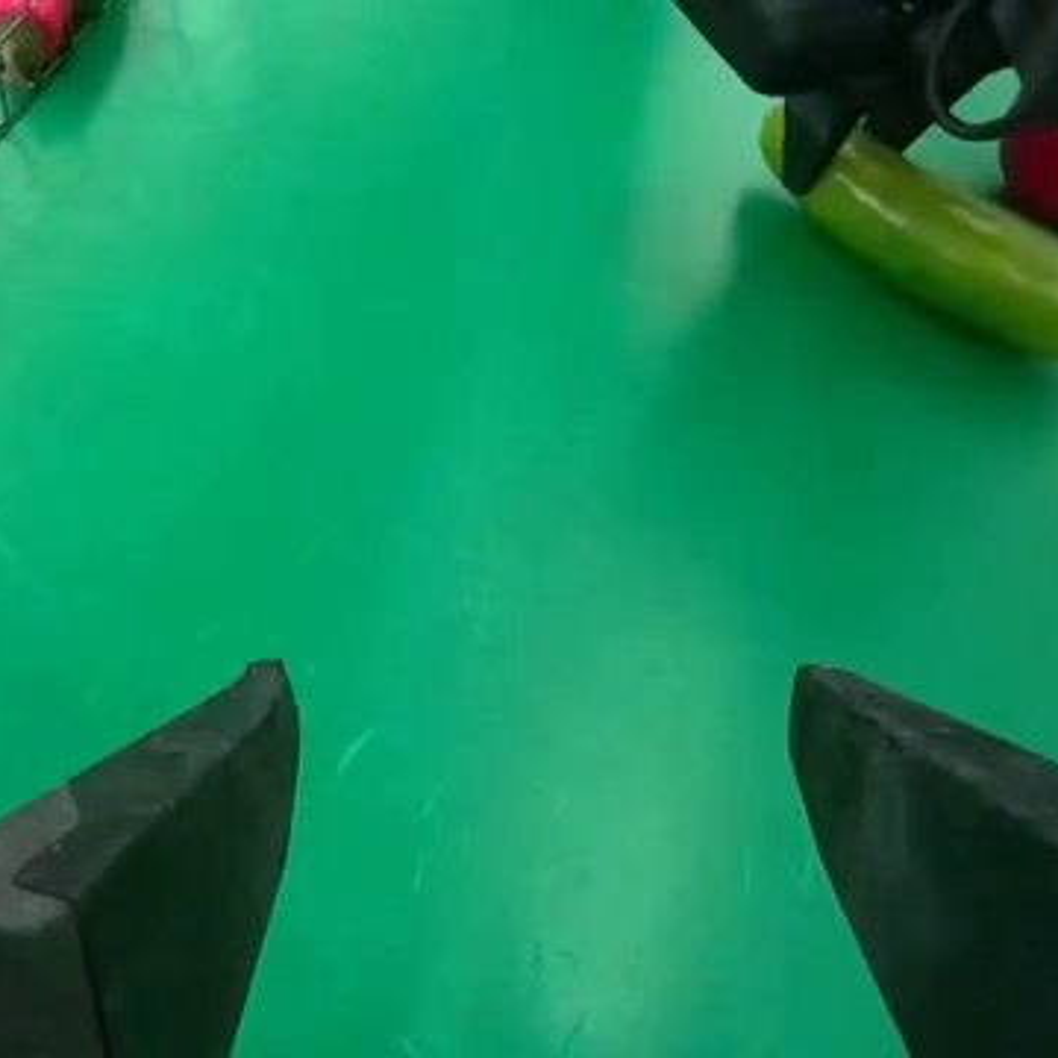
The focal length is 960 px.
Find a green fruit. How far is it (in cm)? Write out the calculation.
Location: (947, 245)
Endpoints: (950, 313), (1004, 208)
Apparent size = sqrt((1004 - 950)^2 + (313 - 208)^2) = 118 px
True size: about 4.2 cm
Depth = focal length * true size / apparent size = 960 * 4.2 / 118 = 34.2 cm
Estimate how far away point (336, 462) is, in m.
0.333
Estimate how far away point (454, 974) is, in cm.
25.1
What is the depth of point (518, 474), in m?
0.331
